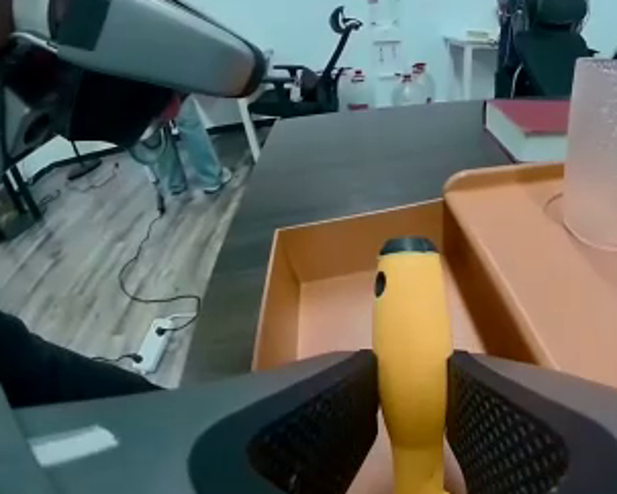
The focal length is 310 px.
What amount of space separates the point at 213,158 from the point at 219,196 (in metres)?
0.296

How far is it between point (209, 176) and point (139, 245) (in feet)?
2.266

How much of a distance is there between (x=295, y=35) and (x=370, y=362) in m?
3.051

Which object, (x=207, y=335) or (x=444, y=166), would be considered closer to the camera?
(x=207, y=335)

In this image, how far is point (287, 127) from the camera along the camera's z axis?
61.1 centimetres

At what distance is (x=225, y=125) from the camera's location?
10.061 ft

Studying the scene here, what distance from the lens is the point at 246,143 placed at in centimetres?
302.8

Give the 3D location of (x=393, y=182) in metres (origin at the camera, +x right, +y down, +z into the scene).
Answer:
(0.099, -0.077, 0.357)

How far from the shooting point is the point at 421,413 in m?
0.101

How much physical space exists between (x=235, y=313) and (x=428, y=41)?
2.956m

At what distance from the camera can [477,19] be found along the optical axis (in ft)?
6.654

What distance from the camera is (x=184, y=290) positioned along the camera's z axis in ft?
5.115

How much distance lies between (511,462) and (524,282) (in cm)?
9.3

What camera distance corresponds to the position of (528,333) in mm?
107

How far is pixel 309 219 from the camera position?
0.333 m

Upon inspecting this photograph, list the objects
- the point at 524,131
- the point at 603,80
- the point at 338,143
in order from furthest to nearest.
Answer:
the point at 338,143
the point at 524,131
the point at 603,80

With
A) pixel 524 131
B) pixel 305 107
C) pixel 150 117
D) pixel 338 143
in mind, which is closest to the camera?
pixel 150 117

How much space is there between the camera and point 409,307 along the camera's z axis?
103 millimetres

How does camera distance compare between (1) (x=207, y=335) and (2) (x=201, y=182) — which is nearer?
(1) (x=207, y=335)

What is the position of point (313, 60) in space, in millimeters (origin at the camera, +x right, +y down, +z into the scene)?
(-42, -1680, 2577)

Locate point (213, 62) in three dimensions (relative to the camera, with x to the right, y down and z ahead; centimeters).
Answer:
(-4.0, -6.8, 11.0)

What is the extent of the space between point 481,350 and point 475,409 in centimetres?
10.1

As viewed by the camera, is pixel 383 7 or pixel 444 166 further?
pixel 383 7
